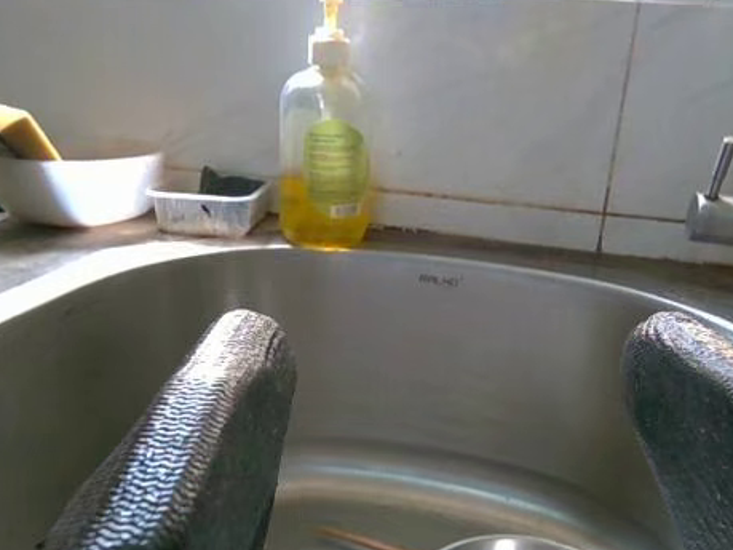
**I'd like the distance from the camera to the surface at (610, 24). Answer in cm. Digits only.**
45.2

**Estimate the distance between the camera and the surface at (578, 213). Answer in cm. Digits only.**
49.4

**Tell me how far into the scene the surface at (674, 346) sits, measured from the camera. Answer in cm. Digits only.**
8.8

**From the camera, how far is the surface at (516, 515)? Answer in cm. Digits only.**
47.9

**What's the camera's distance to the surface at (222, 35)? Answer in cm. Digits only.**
52.4

